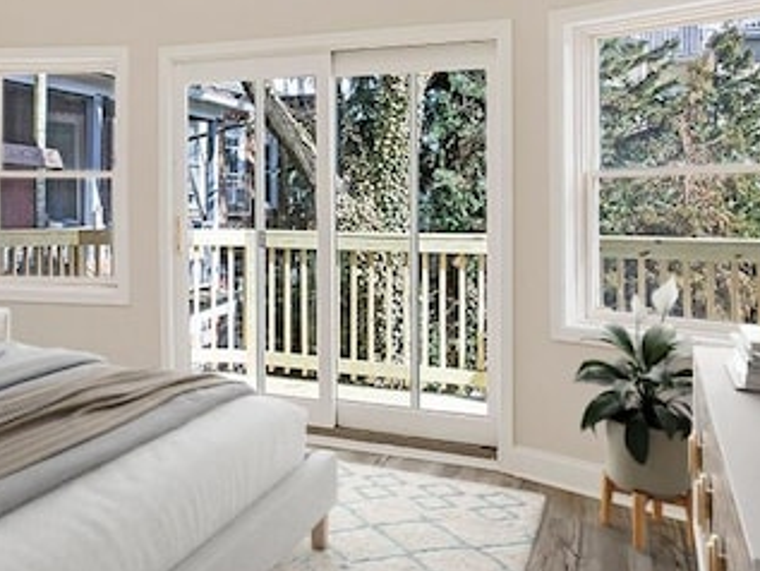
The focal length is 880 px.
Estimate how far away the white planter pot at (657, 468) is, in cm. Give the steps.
Opposite edges: (604, 460), (689, 460)
Real size: about 29.6 cm
Apparent size = 689 - 604 = 85 px
Depth = focal length * real size / apparent size = 880 * 29.6 / 85 = 306.4 cm
